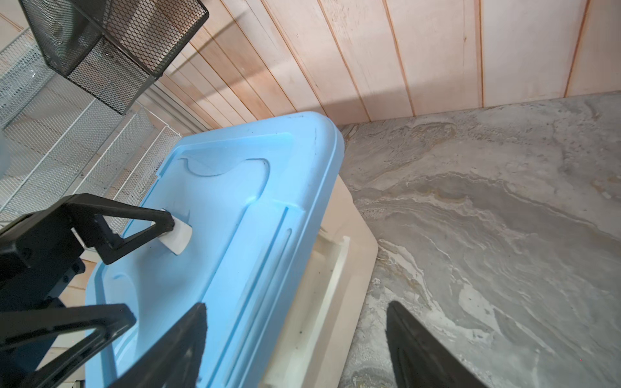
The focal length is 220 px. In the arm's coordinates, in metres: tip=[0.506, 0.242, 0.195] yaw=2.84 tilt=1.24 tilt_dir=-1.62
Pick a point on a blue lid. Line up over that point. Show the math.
Blue lid: at (244, 182)
Where the gripper would land: (403, 348)
Gap right in the image ~ -0.045 m
Gap up in the image ~ 0.093 m
Image right, in the arm's axes = (cos(yaw), sin(yaw)) = (cos(2.84), sin(2.84)) = (-0.955, 0.297)
Image up, in the arm's axes = (-sin(yaw), cos(yaw)) = (-0.297, -0.955)
Move = gap right * image right + gap up * image up = -0.045 * (-0.955, 0.297) + 0.093 * (-0.297, -0.955) = (0.015, -0.102) m
Target = tip + move = (0.506, 0.242) + (0.015, -0.102) = (0.521, 0.140) m
Distance to move = sqrt(0.015**2 + (-0.102)**2) = 0.103 m
Already lined up (within 0.02 m)? 0.103 >= 0.02, so no
